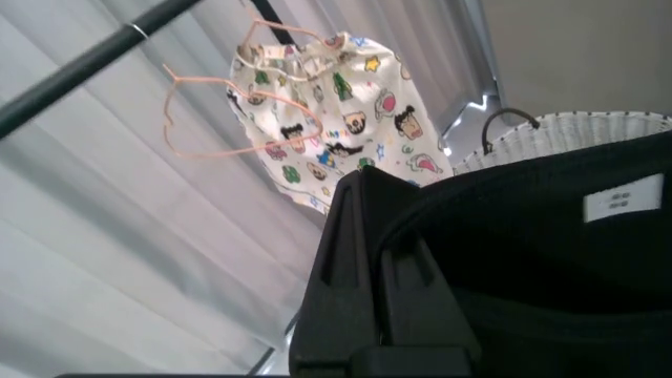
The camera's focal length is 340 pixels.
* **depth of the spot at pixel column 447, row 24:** 167.5 cm
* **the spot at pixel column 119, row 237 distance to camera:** 104.8 cm
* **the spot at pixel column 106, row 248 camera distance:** 103.2 cm
